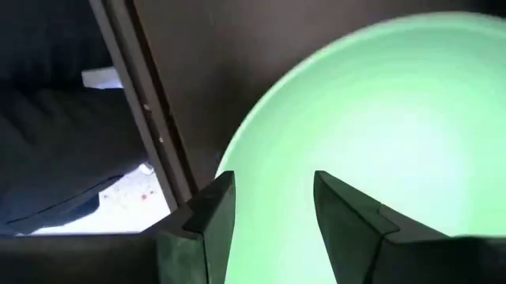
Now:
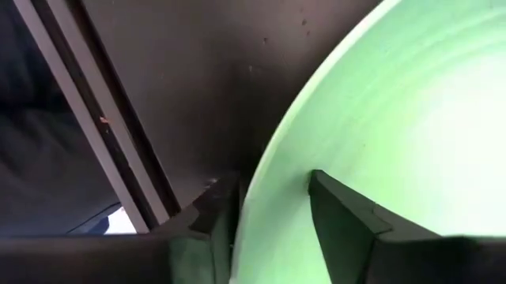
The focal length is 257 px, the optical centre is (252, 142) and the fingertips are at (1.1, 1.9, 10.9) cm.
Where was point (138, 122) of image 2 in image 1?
[171, 114]
